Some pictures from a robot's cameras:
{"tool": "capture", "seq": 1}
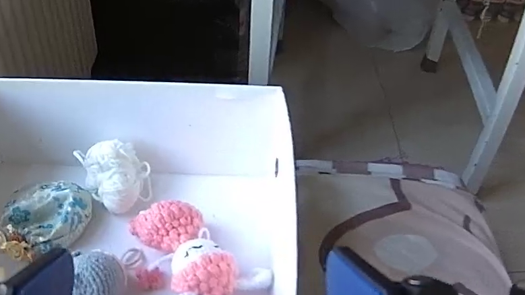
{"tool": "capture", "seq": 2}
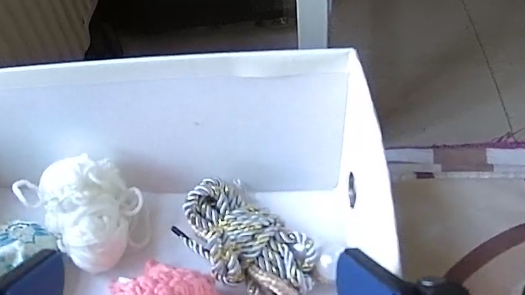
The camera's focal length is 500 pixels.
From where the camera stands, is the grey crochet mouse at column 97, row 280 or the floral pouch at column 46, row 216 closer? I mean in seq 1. the grey crochet mouse
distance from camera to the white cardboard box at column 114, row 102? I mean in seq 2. 25.1 cm
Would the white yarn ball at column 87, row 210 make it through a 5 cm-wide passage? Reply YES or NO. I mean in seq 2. NO
